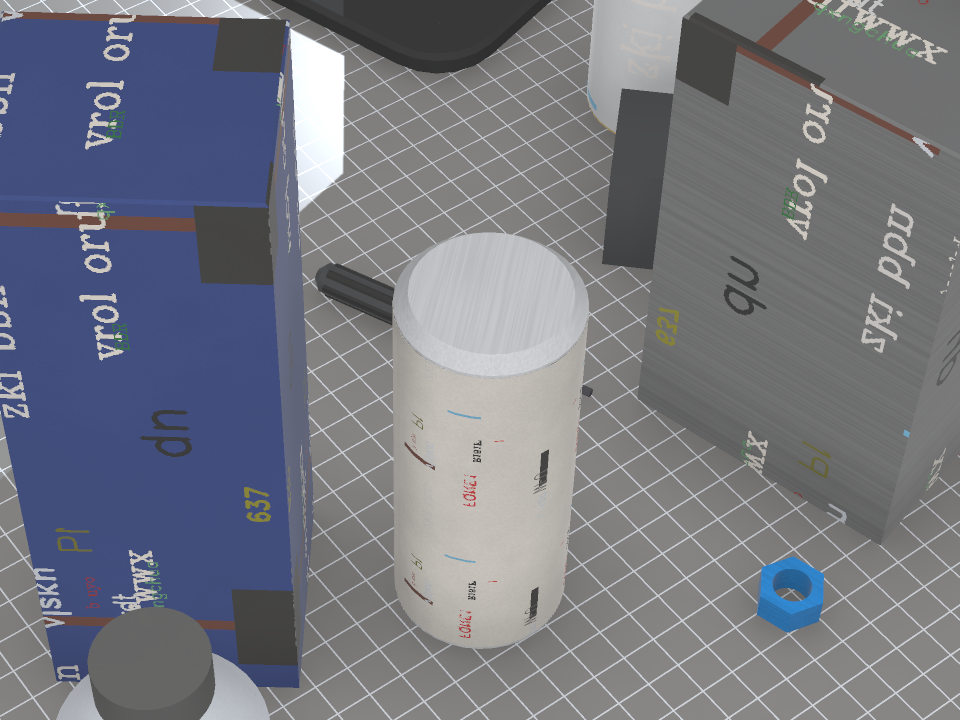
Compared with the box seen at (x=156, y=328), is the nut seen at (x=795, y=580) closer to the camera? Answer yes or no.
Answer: No.
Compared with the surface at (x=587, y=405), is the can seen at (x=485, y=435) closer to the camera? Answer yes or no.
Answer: Yes.
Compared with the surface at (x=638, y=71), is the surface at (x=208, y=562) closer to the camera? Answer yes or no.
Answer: Yes.
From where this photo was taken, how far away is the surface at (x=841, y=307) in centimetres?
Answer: 66.2 centimeters.
